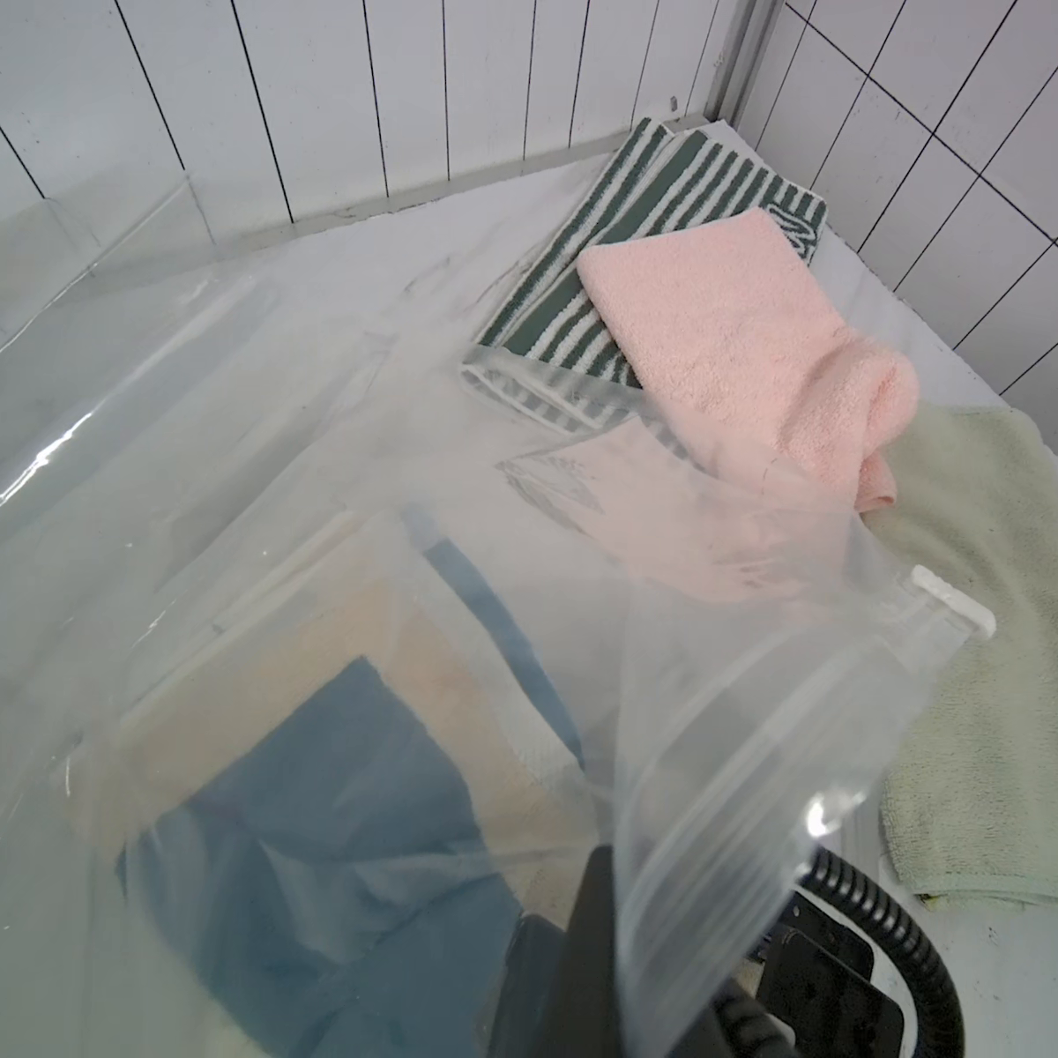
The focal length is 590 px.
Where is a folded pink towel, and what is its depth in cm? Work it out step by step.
Location: (732, 350)
Opposite edges: (646, 239), (894, 497)
Size in pixels = √((894 - 646)² + (497 - 239)²) = 358 px
True size ≈ 24.8 cm
Depth = focal length × true size / size in pixels = 590 × 24.8 / 358 = 40.9 cm
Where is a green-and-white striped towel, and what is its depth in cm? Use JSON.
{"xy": [551, 301], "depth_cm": 41.9}
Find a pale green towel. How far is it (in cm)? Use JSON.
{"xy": [1027, 685], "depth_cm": 37.4}
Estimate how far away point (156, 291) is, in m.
0.373
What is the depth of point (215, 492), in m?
0.326
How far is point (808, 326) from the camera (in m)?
0.451
